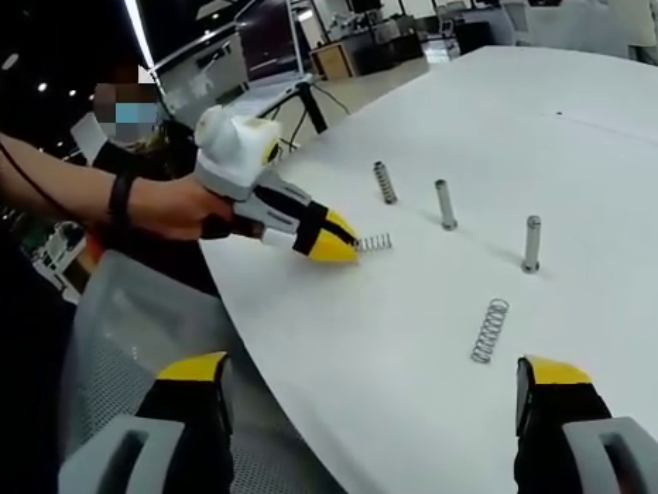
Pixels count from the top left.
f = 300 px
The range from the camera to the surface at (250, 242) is forty-six centimetres.
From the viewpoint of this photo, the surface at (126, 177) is twenty-six centimetres away.
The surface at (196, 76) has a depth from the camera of four hundred eighty-nine centimetres.
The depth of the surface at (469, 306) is twenty-three centimetres.
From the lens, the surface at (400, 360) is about twenty-three centimetres away.
